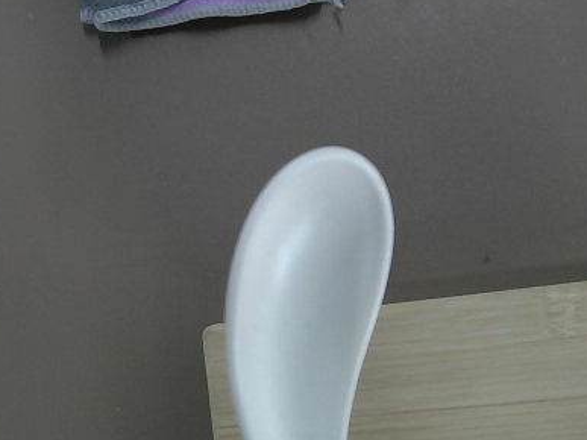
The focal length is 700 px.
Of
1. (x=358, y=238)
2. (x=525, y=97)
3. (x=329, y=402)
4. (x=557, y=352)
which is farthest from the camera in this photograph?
(x=525, y=97)

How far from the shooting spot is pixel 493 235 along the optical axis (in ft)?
0.98

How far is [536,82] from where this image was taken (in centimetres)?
30.0

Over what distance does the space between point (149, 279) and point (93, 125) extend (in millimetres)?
77

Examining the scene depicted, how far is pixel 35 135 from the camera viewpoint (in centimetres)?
32.3

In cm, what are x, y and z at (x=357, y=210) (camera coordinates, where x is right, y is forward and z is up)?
(1.8, 20.4, 0.3)

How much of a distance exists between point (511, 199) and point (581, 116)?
0.04 metres

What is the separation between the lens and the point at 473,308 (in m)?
0.28

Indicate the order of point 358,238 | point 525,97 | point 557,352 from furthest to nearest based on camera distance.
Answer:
point 525,97
point 557,352
point 358,238

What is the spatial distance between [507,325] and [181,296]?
0.448 feet

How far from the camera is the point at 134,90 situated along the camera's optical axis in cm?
31.9

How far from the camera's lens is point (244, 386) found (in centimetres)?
15.5

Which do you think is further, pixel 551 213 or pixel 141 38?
pixel 141 38

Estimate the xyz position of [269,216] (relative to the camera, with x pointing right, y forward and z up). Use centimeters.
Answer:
(-0.6, 16.9, 0.1)

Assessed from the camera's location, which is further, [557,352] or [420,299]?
[420,299]

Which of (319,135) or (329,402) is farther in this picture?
(319,135)

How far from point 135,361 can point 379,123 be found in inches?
5.94

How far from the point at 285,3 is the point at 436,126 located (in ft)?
0.28

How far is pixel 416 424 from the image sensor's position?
28.2 cm

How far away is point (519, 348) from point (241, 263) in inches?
6.24

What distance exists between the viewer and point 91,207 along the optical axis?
0.32 m

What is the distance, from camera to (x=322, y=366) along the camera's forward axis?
0.529 feet

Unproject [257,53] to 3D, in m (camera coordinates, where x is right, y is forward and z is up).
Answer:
(-0.016, 0.314, 0.075)
